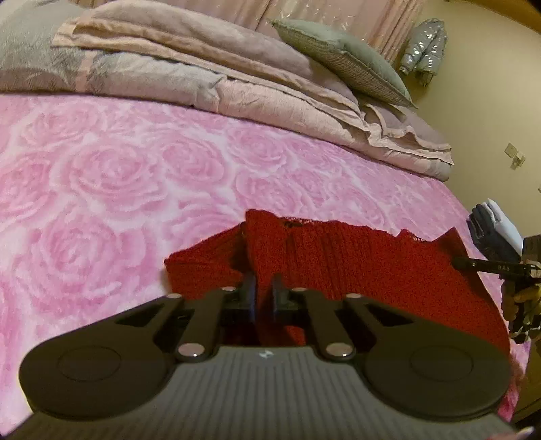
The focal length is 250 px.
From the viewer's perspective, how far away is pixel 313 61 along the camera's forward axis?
1.742 ft

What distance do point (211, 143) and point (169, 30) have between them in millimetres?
262

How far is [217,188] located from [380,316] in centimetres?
25.1

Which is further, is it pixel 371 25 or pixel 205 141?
pixel 371 25

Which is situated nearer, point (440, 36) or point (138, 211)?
point (138, 211)

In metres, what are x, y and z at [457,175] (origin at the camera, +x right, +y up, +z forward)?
(1.526, 0.346, 1.570)

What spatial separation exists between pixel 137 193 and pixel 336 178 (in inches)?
14.21

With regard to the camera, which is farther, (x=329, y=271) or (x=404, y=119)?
(x=404, y=119)

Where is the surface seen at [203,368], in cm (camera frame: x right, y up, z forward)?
(-1.5, -3.6, 5.3)

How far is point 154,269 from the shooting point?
0.601 feet

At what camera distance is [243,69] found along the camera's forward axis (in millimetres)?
459

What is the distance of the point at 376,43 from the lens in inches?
58.91

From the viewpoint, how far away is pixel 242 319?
95 mm

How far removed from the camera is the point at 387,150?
68.5 cm

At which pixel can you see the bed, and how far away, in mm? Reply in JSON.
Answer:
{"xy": [118, 190], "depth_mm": 228}

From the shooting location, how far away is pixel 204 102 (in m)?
0.444

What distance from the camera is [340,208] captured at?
0.390m

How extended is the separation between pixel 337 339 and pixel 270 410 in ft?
0.100

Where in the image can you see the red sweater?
(355,257)
